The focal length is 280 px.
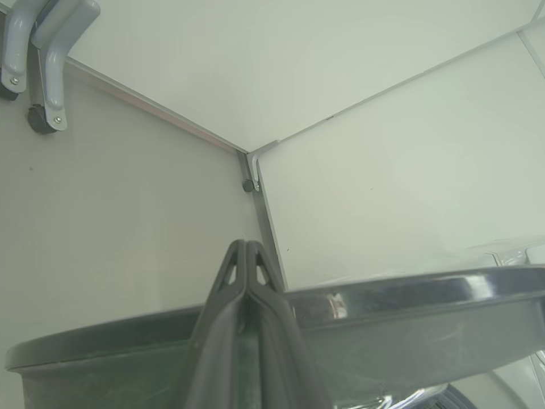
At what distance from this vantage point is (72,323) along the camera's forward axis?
0.483 metres

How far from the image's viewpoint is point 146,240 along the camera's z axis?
2.326 feet

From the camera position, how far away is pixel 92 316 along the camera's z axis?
0.520 m

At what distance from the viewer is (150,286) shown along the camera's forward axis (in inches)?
26.79

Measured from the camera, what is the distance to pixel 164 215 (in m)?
0.805
